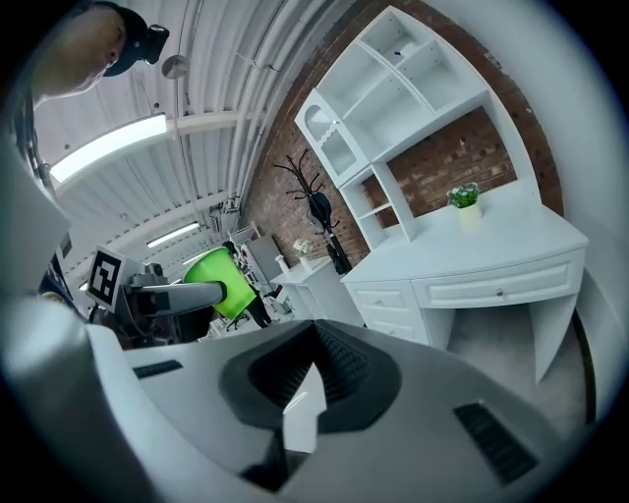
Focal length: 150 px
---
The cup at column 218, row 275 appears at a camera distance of 15 centimeters.
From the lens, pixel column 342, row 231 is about 154 centimeters away.
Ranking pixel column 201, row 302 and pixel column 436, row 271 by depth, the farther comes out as pixel column 436, row 271.
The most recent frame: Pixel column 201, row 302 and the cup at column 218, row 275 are 4 centimeters apart.
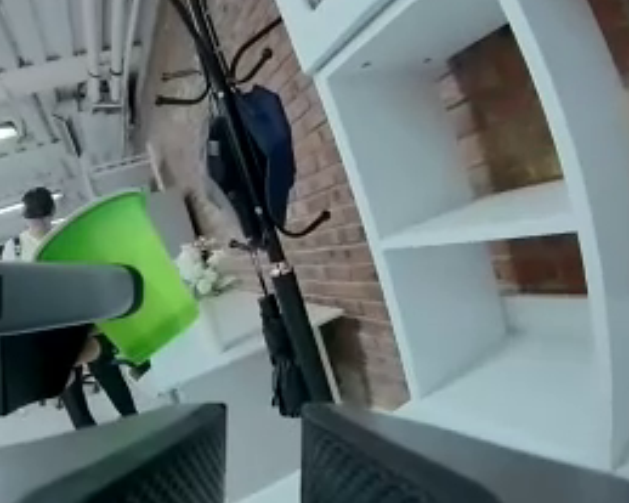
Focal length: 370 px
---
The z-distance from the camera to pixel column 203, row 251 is 105 centimeters.
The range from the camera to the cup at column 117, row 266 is 15 centimeters.
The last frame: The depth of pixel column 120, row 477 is 6 centimeters.
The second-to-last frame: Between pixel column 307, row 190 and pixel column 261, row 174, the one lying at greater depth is pixel column 261, row 174.
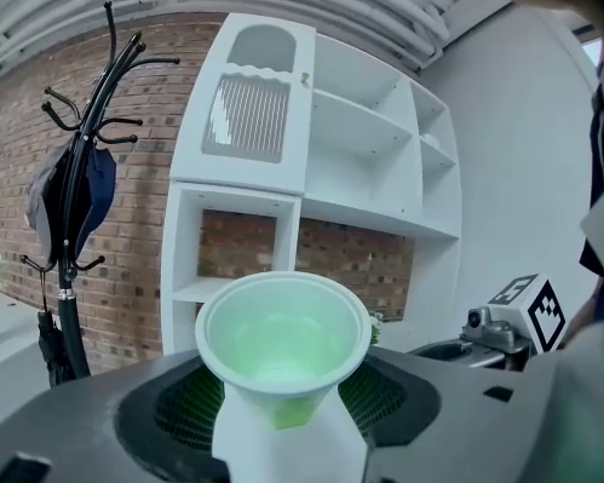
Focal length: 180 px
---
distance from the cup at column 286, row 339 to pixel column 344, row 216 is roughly 53 centimeters
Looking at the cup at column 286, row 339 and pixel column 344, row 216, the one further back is pixel column 344, row 216.
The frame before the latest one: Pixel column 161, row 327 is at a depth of 17 centimeters.
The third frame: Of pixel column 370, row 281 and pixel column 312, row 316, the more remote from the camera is pixel column 370, row 281.
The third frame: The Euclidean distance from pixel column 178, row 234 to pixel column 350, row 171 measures 68 centimeters.
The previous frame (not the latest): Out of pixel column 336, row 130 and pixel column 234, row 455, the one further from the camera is pixel column 234, row 455.
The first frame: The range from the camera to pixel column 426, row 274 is 46 centimeters.
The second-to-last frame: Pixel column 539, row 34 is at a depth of 25 centimeters.
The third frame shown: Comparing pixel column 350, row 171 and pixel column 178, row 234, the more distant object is pixel column 350, row 171.
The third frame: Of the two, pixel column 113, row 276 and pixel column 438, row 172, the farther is pixel column 438, row 172.
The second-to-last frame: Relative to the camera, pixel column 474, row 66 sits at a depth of 59 centimeters.
